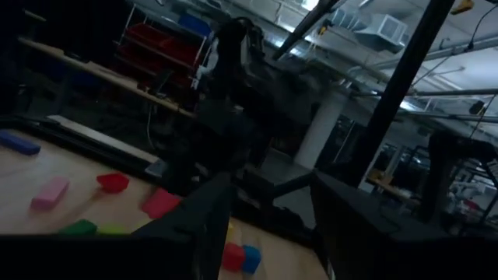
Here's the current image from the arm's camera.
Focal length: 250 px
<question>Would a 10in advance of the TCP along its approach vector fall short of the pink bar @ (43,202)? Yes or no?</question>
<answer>no</answer>
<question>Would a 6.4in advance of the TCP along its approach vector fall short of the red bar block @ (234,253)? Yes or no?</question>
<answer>yes</answer>
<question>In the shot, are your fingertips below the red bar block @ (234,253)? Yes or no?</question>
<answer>no</answer>
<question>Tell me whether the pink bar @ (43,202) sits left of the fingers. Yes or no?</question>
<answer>yes</answer>
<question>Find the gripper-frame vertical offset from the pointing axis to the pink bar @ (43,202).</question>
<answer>down 5.6in</answer>
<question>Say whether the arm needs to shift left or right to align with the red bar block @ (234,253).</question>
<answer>left</answer>
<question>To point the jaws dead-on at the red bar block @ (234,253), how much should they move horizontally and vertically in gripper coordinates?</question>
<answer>left 1.5in, then down 10.0in</answer>
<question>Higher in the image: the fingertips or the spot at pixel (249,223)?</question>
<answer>the fingertips</answer>
